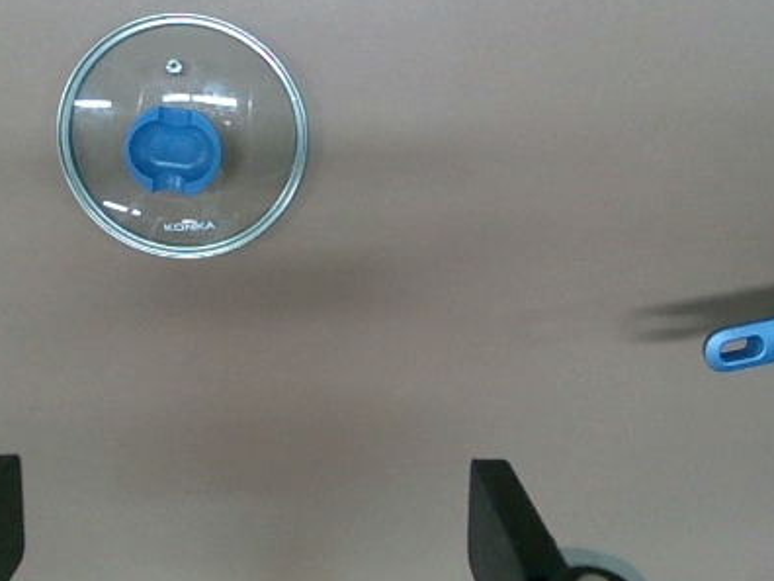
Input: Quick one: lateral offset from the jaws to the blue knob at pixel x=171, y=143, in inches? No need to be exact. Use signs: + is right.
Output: -3
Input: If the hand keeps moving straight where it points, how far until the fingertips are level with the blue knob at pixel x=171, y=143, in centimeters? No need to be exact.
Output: 31
